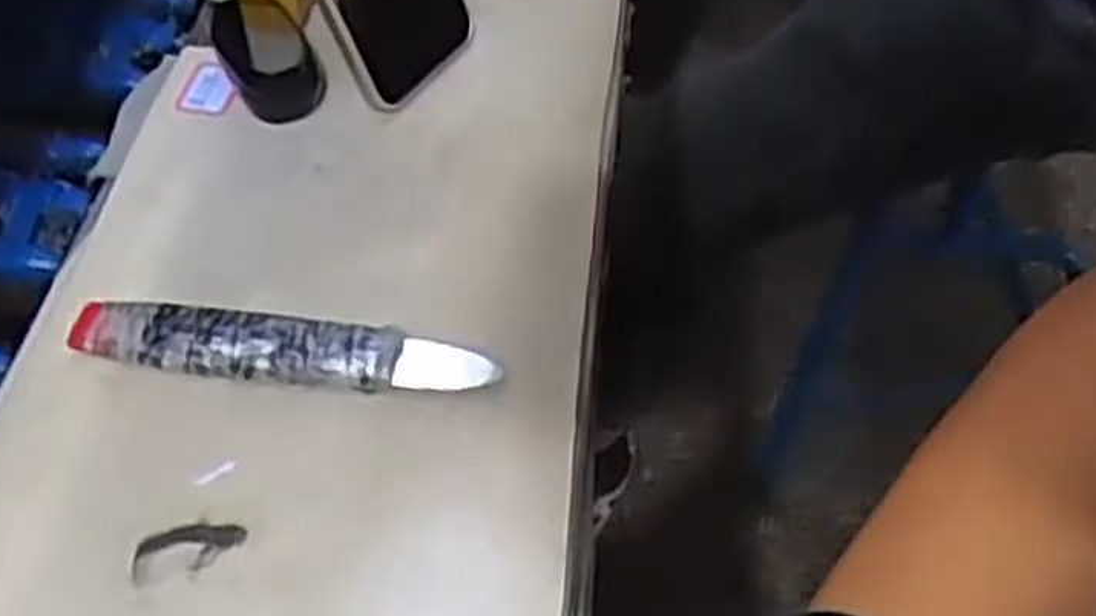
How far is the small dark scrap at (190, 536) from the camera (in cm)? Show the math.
Edges: (131, 558), (247, 537)
Actual size ≈ 4.2 cm
Size in pixels = √((247 - 131)² + (558 - 537)²) = 118 px
Focal length ≈ 1210 px
Distance = focal length · actual size / size in pixels = 1210 · 4.2 / 118 = 43.1 cm
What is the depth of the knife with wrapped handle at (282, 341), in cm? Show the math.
Edges: (71, 327), (501, 374)
Actual size ≈ 17.1 cm
Size in pixels = √((501 - 71)² + (374 - 327)²) = 433 px
Distance = focal length · actual size / size in pixels = 1210 · 17.1 / 433 = 47.8 cm
